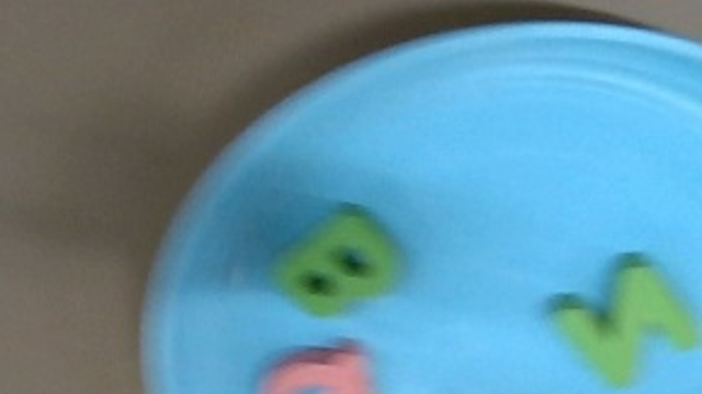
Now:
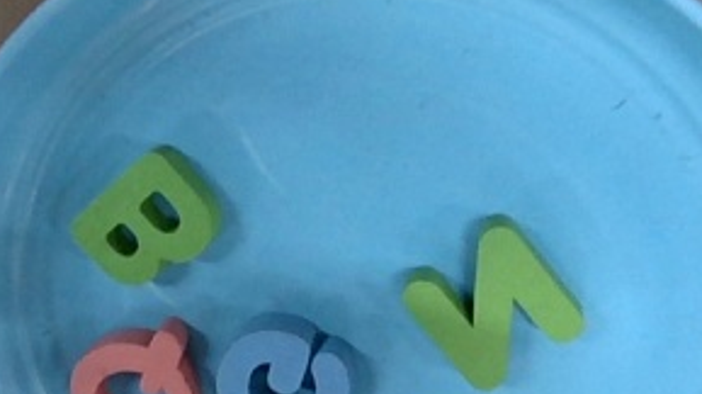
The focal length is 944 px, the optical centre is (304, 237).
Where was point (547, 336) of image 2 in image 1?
[670, 346]
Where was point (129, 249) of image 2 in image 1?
[320, 289]
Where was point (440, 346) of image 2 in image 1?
[580, 356]
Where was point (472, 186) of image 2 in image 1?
[611, 231]
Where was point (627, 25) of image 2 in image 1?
out of view
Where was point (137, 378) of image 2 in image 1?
[322, 388]
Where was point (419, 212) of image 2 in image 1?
[565, 252]
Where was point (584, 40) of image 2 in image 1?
out of view
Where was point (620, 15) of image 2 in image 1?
out of view
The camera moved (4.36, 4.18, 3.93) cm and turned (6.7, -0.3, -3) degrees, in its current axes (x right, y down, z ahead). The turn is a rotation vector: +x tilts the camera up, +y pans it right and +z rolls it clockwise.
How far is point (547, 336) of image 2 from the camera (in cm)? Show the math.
In image 1: (670, 346)
Lens distortion: small
Corrected for the turn = (670, 346) rotated by (-6.7, 0.3, 3) degrees = (675, 480)
Disparity in y = 480 - 336 = 144 px
Pixels from centre = 480 - 237 = 243 px
Depth = (focal length * move down - pixels from centre * move ahead) / disparity = (944 * 4.18 - 243 * 3.93) / 144 = (3945.92 - 954.99) / 144 = 2990.93 / 144 = 20.8 cm
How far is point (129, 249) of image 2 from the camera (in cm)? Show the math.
In image 1: (320, 289)
Lens distortion: small
Corrected for the turn = (320, 289) rotated by (-6.7, 0.3, 3) degrees = (319, 402)
Disparity in x = 319 - 129 = 190 px
Pixels from centre = 319 - 304 = 15 px
Depth = (focal length * move right - pixels from centre * move ahead) / disparity = (944 * 4.36 - 15 * 3.93) / 190 = (4115.84 - 58.95) / 190 = 4056.89 / 190 = 21.4 cm
